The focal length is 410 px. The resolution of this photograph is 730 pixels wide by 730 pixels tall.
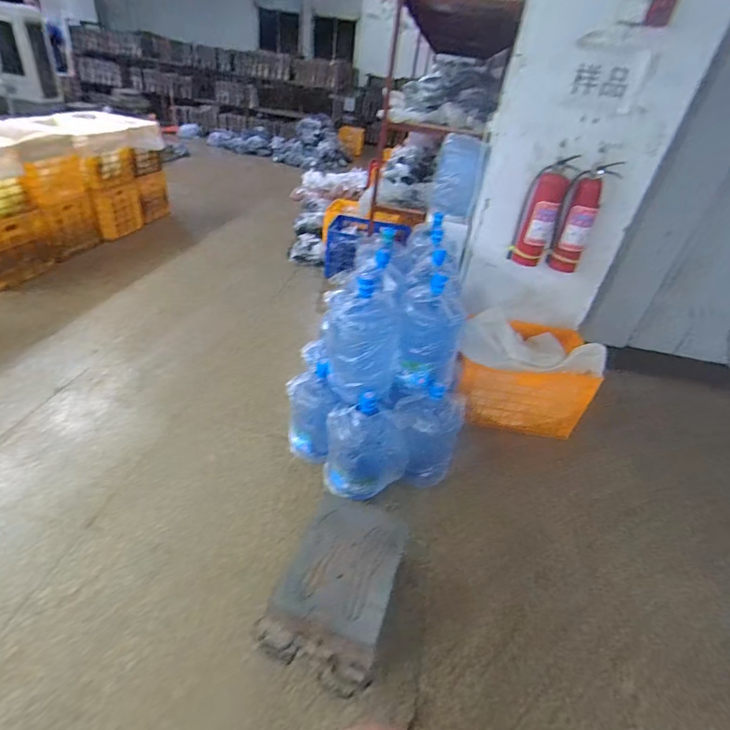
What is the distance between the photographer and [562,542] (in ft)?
5.488

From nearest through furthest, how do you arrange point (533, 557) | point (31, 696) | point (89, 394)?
point (31, 696)
point (533, 557)
point (89, 394)

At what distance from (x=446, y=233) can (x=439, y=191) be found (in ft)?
0.872

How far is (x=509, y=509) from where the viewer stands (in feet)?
5.860

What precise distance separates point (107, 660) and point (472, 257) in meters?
2.315

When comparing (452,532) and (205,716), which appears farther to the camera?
(452,532)

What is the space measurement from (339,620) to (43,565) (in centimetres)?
107.4

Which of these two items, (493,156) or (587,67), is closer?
(587,67)

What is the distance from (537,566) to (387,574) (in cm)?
73.1

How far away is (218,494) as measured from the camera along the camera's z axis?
1670 mm

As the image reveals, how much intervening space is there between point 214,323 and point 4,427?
1.177m

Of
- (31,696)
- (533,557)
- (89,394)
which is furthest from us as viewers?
(89,394)

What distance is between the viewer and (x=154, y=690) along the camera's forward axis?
1159 millimetres

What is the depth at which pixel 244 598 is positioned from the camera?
4.423 feet

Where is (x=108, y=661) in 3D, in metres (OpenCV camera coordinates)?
(-0.753, 0.870, 1.193)

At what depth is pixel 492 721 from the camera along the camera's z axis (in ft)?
3.871

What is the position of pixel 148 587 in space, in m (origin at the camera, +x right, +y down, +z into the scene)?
(-0.726, 0.745, 1.365)

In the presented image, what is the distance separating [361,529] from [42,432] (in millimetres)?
1591

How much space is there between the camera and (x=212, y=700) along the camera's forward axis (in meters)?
1.143

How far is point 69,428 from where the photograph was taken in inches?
73.95

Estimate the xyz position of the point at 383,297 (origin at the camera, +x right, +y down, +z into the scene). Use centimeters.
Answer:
(6.8, -24.6, 147.7)

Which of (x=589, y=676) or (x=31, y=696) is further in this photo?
(x=589, y=676)

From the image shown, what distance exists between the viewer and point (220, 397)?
211.2 centimetres
